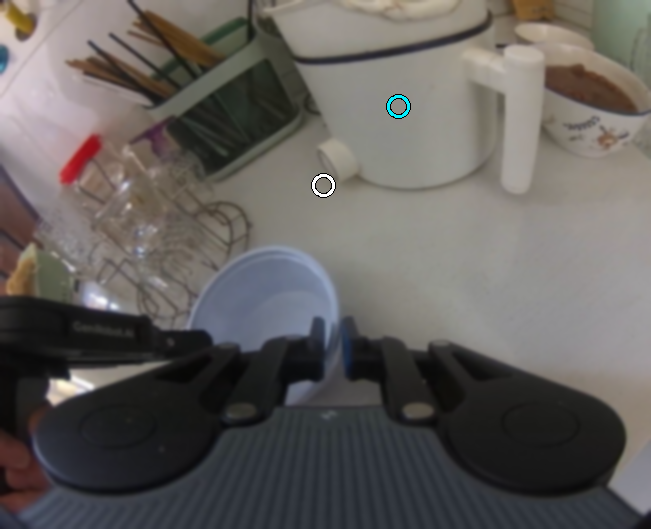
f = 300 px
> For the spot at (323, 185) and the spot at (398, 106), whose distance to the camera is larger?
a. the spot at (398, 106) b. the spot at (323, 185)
b
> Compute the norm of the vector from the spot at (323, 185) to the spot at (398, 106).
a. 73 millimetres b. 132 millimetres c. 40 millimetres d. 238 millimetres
b
